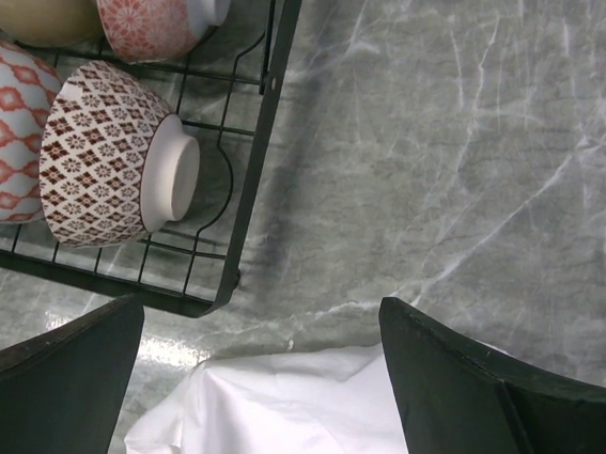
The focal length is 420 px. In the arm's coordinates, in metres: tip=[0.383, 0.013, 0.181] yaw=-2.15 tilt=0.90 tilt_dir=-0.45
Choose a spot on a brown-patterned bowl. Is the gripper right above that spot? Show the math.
Brown-patterned bowl: at (119, 160)
Spot straight below the gripper: (304, 282)
Gap right in the picture ≈ -0.087 m
Gap up in the picture ≈ 0.070 m
Picture right, in the arm's axes = (cos(yaw), sin(yaw)) = (cos(-2.15), sin(-2.15)) = (-0.547, -0.837)
Picture up, in the arm's axes = (-sin(yaw), cos(yaw)) = (0.837, -0.547)
Move = gap right × picture right + gap up × picture up = -0.087 × (-0.547, -0.837) + 0.070 × (0.837, -0.547) = (0.106, 0.035) m
Goal = tip + move = (0.383, 0.013) + (0.106, 0.035) = (0.489, 0.048) m
Length of the move = √(0.106² + 0.035²) = 0.112 m
Lined up (within 0.02 m)? 0.112 ≥ 0.02, so no
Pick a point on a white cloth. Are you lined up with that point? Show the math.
White cloth: at (282, 433)
Spot straight below the gripper: (304, 282)
Gap right in the picture ≈ -0.014 m
Gap up in the picture ≈ -0.107 m
Picture right, in the arm's axes = (cos(yaw), sin(yaw)) = (cos(-2.15), sin(-2.15)) = (-0.547, -0.837)
Picture up, in the arm's axes = (-sin(yaw), cos(yaw)) = (0.837, -0.547)
Move = gap right × picture right + gap up × picture up = -0.014 × (-0.547, -0.837) + (-0.107) × (0.837, -0.547) = (-0.082, 0.070) m
Goal = tip + move = (0.383, 0.013) + (-0.082, 0.070) = (0.301, 0.083) m
Length of the move = √((-0.082)² + 0.070²) = 0.108 m
Lined up (within 0.02 m)? 0.108 ≥ 0.02, so no
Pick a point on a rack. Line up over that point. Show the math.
Rack: at (183, 271)
Spot straight below the gripper: (304, 282)
Gap right in the picture ≈ -0.094 m
Gap up in the picture ≈ 0.008 m
Picture right, in the arm's axes = (cos(yaw), sin(yaw)) = (cos(-2.15), sin(-2.15)) = (-0.547, -0.837)
Picture up, in the arm's axes = (-sin(yaw), cos(yaw)) = (0.837, -0.547)
Move = gap right × picture right + gap up × picture up = -0.094 × (-0.547, -0.837) + 0.008 × (0.837, -0.547) = (0.058, 0.074) m
Goal = tip + move = (0.383, 0.013) + (0.058, 0.074) = (0.441, 0.087) m
Length of the move = √(0.058² + 0.074²) = 0.094 m
Lined up already (within 0.02 m)? 0.094 ≥ 0.02, so no
